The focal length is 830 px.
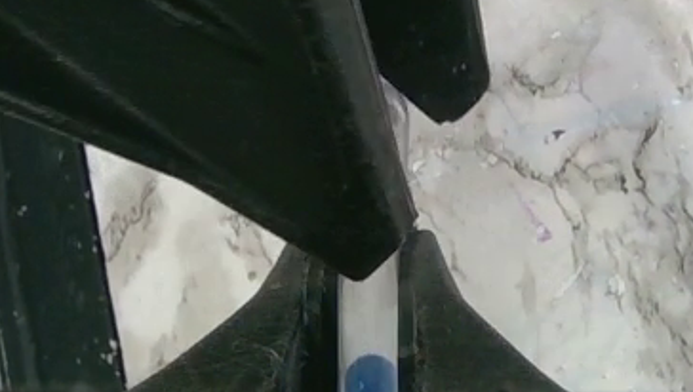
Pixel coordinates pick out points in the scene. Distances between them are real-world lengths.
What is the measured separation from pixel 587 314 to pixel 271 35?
24.3 cm

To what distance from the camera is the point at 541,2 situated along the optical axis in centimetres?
31.9

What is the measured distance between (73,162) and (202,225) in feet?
0.24

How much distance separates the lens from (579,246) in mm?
310

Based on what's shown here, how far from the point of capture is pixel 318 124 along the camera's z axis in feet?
0.34

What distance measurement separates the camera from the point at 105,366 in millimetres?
379

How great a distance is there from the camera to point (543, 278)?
1.032 feet

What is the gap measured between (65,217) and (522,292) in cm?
21.1

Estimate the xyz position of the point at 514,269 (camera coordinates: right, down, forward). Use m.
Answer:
(0.066, 0.028, 0.319)

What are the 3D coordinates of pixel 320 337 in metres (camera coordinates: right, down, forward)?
(-0.003, 0.017, 0.101)

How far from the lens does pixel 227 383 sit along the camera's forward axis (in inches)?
3.17

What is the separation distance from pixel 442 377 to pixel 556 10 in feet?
0.87

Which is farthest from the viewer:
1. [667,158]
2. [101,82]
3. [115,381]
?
[115,381]

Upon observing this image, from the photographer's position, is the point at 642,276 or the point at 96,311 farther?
the point at 96,311

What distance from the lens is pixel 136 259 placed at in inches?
14.86

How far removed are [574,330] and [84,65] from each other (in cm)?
24.4

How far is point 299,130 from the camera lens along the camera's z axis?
0.342 ft

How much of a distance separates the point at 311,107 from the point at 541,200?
23.0cm

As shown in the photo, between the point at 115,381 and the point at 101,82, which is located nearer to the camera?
the point at 101,82

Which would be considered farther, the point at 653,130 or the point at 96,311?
the point at 96,311

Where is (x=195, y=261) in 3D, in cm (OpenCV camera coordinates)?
(-6.5, 2.8, 36.7)

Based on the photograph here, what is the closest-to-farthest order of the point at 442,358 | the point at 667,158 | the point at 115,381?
the point at 442,358, the point at 667,158, the point at 115,381

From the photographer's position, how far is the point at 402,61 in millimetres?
141
